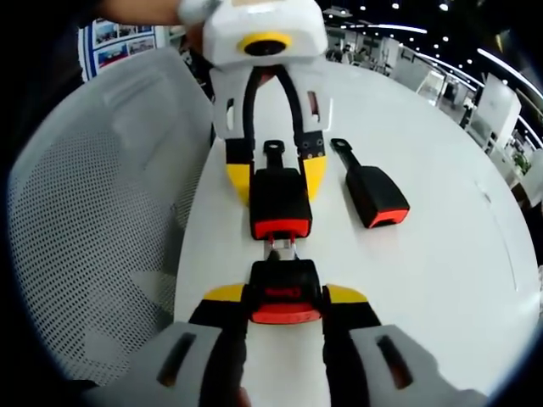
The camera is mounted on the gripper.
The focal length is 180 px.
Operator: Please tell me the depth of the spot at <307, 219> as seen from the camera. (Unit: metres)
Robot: 0.139 m.
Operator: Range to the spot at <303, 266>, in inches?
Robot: 4.9 in.
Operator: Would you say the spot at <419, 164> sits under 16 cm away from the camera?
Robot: No.
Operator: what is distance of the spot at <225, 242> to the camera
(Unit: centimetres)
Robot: 15.6 cm.
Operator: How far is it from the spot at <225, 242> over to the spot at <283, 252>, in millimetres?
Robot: 55 mm.
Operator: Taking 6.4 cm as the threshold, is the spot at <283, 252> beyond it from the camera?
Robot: Yes.
